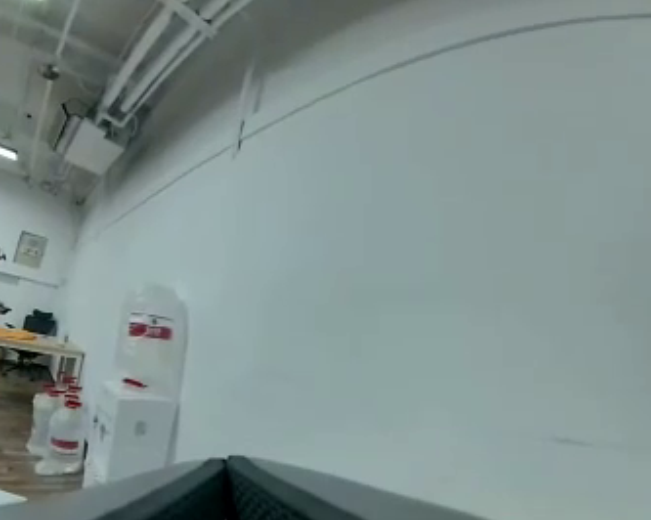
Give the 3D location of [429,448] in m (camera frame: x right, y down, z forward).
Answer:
(0.253, 0.396, 0.590)

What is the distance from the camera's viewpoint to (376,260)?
2.773 ft

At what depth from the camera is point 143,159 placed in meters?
2.450

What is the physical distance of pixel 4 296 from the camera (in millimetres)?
2608

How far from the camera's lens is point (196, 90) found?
2.195m

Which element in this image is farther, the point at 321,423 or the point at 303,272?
the point at 303,272

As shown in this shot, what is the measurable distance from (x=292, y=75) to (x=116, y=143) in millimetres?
2201

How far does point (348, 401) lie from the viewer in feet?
2.383

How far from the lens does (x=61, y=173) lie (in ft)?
10.571

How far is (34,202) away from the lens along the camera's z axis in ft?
10.506

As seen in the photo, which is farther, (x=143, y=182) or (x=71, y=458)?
(x=143, y=182)

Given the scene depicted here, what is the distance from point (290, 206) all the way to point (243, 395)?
70.4cm

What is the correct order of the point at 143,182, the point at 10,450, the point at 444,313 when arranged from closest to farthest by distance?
the point at 444,313 < the point at 10,450 < the point at 143,182

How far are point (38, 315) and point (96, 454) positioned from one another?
3.762 metres

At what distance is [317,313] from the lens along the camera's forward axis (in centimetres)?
88.2

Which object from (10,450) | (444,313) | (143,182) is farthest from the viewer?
(143,182)

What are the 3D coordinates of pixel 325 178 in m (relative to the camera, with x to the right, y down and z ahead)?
(0.006, -0.283, 1.061)

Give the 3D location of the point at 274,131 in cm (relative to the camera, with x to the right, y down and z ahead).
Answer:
(-20.8, -59.6, 134.2)

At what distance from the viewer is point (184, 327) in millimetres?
1206

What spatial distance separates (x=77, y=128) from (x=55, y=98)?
0.441m

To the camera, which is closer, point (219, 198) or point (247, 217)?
point (247, 217)

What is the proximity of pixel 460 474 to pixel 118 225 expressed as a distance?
115.49 inches

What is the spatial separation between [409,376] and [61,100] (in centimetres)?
368.8
